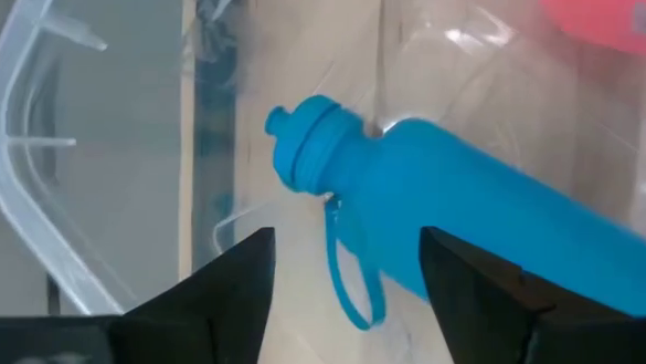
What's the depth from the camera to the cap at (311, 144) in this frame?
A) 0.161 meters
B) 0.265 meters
A)
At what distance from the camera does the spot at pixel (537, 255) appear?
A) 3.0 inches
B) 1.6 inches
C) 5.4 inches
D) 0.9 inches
C)
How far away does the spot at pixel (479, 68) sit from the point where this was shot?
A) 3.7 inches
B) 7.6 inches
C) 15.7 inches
B)
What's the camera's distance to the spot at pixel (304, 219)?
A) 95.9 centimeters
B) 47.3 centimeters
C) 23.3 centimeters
C)
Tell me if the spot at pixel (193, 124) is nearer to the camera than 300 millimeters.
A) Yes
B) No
A)
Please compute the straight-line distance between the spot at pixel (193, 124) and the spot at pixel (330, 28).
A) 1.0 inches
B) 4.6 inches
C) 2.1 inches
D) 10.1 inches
B)
